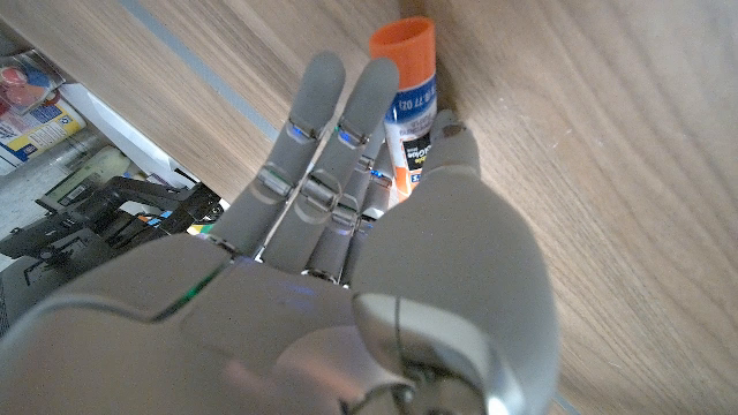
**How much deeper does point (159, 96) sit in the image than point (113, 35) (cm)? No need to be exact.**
about 4 centimetres

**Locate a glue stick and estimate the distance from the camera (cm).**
(412, 98), 11 centimetres

